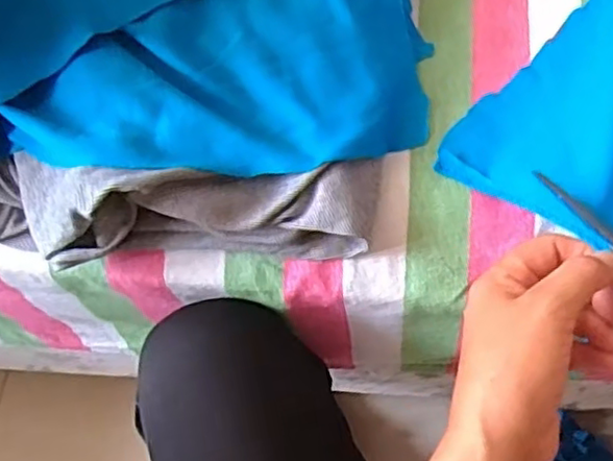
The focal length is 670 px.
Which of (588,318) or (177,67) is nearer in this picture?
(588,318)

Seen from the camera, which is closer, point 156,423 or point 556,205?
point 556,205

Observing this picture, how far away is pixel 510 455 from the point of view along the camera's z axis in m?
0.280

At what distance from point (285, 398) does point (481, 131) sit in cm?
21.7

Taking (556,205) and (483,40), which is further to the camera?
(483,40)

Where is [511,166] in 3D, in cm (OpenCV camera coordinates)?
(11.9, -3.7, 37.8)

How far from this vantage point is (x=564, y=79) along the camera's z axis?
0.401 meters

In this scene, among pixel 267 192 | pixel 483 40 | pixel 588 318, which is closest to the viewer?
pixel 588 318

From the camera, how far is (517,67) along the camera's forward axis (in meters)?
0.420

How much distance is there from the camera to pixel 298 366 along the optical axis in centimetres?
46.5

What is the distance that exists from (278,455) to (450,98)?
0.834ft

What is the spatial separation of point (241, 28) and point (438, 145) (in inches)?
5.52

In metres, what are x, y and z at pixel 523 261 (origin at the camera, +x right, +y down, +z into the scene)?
(0.110, 0.016, 0.331)

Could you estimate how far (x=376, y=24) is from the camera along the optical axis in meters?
0.412

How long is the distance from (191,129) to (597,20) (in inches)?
10.60

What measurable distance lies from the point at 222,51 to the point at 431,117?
0.438ft

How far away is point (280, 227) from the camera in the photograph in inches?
15.12

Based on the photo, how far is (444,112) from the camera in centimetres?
41.1

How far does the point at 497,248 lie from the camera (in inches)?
15.12

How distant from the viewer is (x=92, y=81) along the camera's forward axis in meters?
0.394

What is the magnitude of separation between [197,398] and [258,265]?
3.67 inches

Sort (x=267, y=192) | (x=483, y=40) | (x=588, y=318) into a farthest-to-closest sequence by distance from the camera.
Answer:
(x=483, y=40)
(x=267, y=192)
(x=588, y=318)

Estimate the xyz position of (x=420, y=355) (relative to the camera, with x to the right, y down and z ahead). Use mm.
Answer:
(79, 86, 457)
